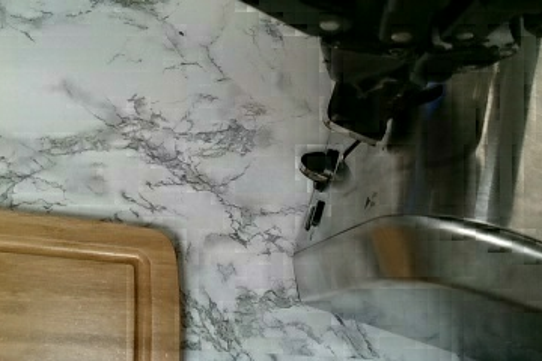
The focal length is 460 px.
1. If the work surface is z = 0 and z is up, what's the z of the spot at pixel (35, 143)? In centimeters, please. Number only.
0.0
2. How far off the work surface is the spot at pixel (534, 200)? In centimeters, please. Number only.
18.6
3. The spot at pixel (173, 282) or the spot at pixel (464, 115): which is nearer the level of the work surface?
spot at pixel (173, 282)
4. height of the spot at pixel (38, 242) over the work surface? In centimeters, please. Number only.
1.9
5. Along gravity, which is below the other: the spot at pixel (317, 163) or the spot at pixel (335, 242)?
spot at pixel (317, 163)
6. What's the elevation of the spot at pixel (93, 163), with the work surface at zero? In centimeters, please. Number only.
0.0
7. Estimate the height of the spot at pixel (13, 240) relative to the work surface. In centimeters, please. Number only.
1.9
